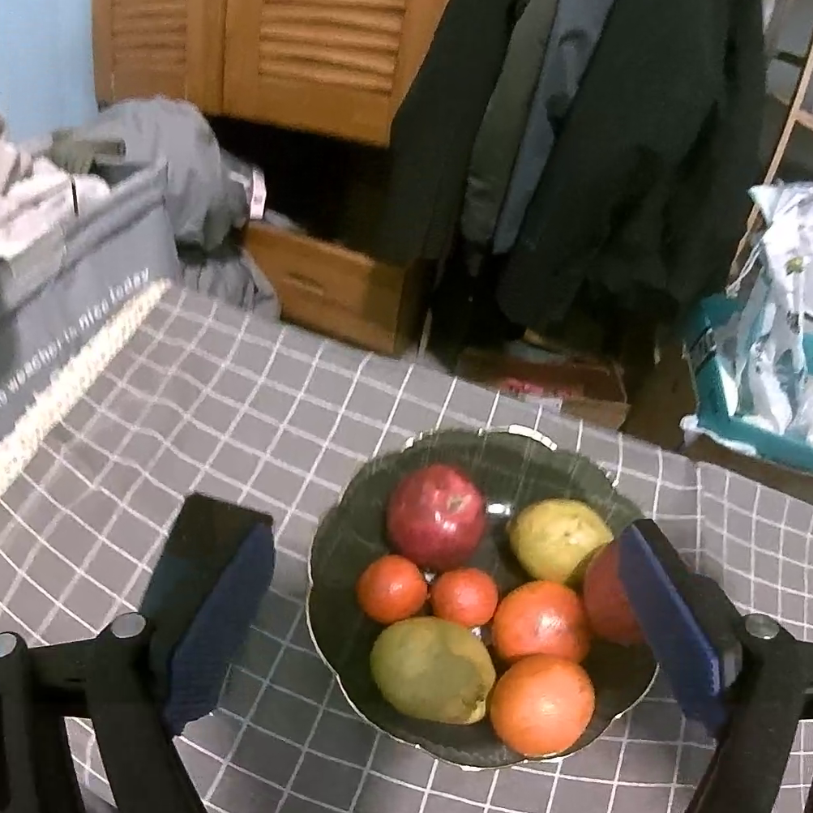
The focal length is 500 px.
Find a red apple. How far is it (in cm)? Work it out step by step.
Position in the image: (435, 522)
Endpoints: (409, 559), (463, 473)
Apparent size = sqrt((463 - 409)**2 + (559 - 473)**2) = 102 px
Actual size ~ 6.9 cm
Distance = focal length * actual size / apparent size = 500 * 6.9 / 102 = 33.8 cm
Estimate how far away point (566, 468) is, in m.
0.378
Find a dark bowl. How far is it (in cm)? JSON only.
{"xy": [516, 468], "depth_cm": 40.1}
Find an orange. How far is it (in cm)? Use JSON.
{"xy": [543, 702], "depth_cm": 22.0}
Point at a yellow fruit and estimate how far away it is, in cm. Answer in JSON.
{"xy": [430, 669], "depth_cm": 24.4}
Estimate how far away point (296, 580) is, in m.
0.327
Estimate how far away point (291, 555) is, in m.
0.339
